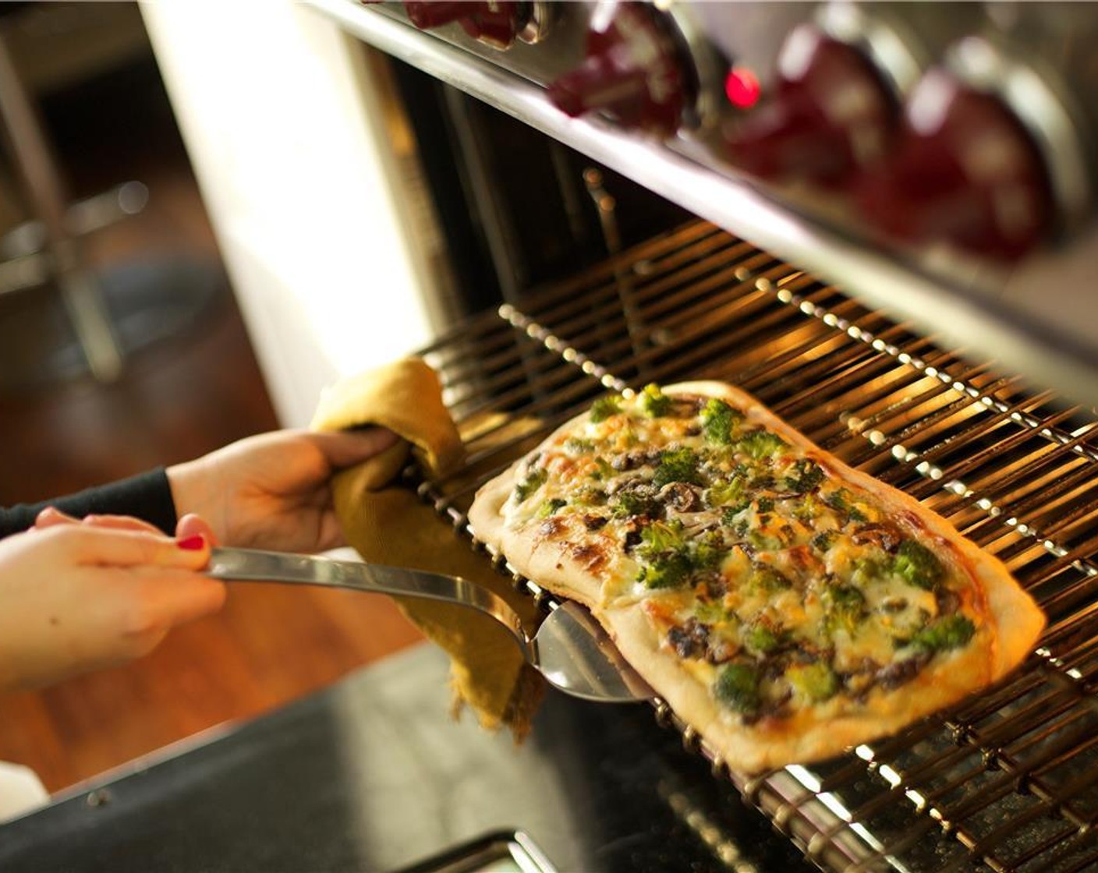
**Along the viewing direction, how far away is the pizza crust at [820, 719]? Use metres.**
1.219m

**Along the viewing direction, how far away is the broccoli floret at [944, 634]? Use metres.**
1.238m

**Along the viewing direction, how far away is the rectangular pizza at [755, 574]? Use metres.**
1.301m

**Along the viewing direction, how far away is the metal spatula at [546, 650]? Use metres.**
1.337m

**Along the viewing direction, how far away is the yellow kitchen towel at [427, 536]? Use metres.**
1.491m

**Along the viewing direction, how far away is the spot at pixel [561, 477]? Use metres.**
1.447m

